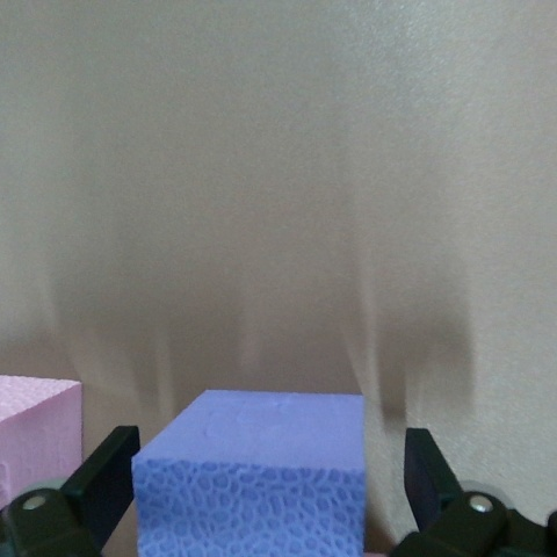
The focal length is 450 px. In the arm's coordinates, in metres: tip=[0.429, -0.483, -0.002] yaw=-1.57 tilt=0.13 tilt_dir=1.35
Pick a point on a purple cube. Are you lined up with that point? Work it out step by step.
Purple cube: pixel (255, 476)
Where the gripper would land: (272, 453)
Offset right in the picture ≈ 0.006 m, after correcting for the viewing angle (in raw pixels, the point is left of the landing spot)
Offset up in the picture ≈ 0.018 m, after correcting for the viewing angle (in raw pixels, the point is below the landing spot)
Picture right, in the arm's axes = (cos(yaw), sin(yaw)) = (cos(-1.57), sin(-1.57)) = (0.001, -1.000)
Picture up, in the arm's axes = (-sin(yaw), cos(yaw)) = (1.000, 0.001)
Move = offset right * picture right + offset up * picture up = 0.006 * (0.001, -1.000) + 0.018 * (1.000, 0.001) = (0.018, -0.006) m
Target = tip + move = (0.429, -0.483) + (0.018, -0.006) = (0.447, -0.489) m
Length of the move = sqrt(0.018^2 + (-0.006)^2) = 0.019 m
Lined up (within 0.02 m)? 0.019 < 0.02, so yes
